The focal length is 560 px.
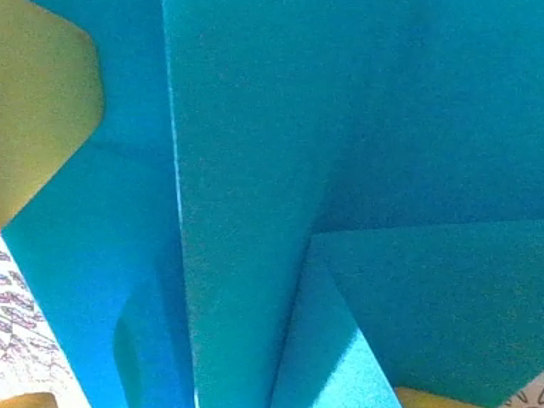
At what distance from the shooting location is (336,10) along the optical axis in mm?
86

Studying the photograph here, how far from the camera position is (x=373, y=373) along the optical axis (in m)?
0.08

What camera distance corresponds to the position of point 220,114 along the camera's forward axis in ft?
0.27

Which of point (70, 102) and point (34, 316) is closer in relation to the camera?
point (70, 102)

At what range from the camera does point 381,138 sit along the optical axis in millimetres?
93

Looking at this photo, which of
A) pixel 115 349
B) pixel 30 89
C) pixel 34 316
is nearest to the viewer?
pixel 30 89

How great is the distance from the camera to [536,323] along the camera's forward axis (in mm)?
87

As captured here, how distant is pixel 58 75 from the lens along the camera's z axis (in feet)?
0.26

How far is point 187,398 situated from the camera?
97 mm

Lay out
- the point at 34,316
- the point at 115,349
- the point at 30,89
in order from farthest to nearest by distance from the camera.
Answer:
the point at 34,316
the point at 115,349
the point at 30,89

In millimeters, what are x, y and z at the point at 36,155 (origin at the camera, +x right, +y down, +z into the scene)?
(-32, -7, 73)

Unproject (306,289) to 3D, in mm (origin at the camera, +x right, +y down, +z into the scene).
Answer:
(5, 14, 88)

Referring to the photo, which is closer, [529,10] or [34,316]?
[529,10]

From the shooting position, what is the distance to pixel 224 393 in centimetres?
9.2

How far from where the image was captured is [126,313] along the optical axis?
9.4 cm

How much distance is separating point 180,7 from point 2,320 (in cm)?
9.9

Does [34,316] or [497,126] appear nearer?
[497,126]

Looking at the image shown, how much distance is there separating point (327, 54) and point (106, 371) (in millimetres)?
66

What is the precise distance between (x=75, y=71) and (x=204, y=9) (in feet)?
0.07

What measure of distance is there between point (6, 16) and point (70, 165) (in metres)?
0.03

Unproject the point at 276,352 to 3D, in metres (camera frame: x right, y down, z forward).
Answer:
(0.001, 0.025, 0.093)

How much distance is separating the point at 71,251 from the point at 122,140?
2.1 cm

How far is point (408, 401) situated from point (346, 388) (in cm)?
1.1
